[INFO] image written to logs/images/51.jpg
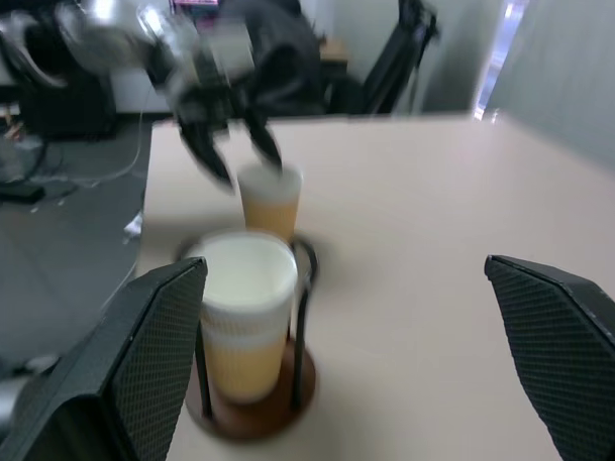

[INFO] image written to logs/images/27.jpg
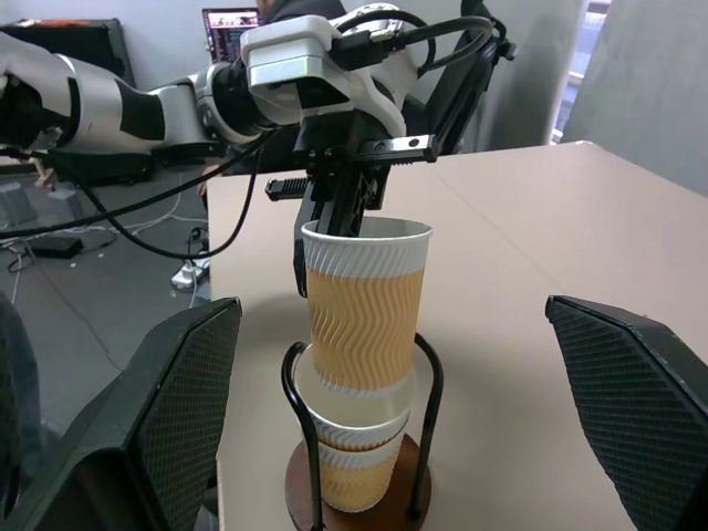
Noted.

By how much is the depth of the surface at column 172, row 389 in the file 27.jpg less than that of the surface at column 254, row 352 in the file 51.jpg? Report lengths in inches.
7.3 inches.

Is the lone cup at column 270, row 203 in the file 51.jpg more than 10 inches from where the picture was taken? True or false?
True.

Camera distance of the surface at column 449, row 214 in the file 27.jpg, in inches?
Approximately 26.0 inches.

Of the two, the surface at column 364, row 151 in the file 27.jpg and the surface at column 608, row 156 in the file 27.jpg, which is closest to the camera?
The surface at column 364, row 151 in the file 27.jpg.

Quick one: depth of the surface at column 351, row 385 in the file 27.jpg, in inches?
Approximately 8.6 inches.

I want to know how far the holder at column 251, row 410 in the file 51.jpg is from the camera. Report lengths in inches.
Approximately 11.2 inches.

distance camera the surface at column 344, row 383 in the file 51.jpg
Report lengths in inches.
Approximately 12.4 inches.

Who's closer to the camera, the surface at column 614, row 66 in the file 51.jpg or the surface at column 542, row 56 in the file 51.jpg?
The surface at column 614, row 66 in the file 51.jpg.

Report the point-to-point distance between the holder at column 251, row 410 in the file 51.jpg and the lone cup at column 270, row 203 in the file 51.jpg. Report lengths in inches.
Approximately 7.8 inches.

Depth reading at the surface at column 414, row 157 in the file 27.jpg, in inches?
Approximately 9.1 inches.

